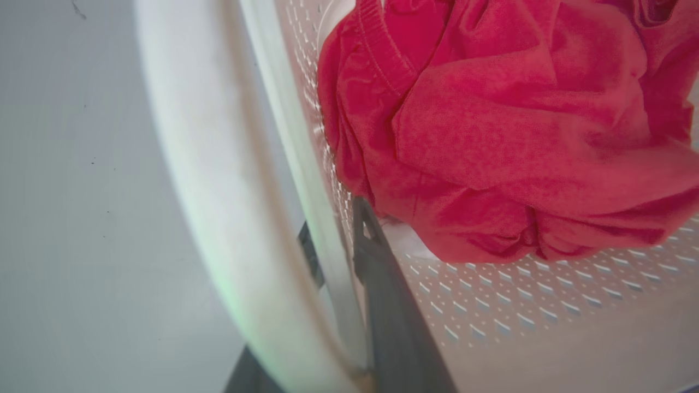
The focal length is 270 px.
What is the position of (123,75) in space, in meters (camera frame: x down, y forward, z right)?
(-0.094, 0.220, -0.191)

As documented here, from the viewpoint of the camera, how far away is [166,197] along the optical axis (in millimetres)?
236

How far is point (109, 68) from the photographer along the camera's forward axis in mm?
219

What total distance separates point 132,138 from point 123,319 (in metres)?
0.184

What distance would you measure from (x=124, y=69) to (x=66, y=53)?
54mm

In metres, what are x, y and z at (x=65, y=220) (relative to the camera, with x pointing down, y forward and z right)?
(0.032, 0.242, -0.269)

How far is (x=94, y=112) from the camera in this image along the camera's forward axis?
0.226 m

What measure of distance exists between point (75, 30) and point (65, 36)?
1.1 centimetres

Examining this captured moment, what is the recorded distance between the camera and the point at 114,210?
0.786ft

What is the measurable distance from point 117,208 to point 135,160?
49mm

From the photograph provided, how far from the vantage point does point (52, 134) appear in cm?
22.9

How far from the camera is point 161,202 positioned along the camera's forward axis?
0.780 feet

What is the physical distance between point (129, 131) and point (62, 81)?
0.234ft

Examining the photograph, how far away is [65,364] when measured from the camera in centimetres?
27.4

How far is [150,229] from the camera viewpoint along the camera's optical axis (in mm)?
241

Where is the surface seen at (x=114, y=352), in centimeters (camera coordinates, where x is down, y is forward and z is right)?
(17.7, 27.1, -25.0)

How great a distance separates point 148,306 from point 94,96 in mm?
201

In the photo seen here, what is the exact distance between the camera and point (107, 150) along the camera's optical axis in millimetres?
234
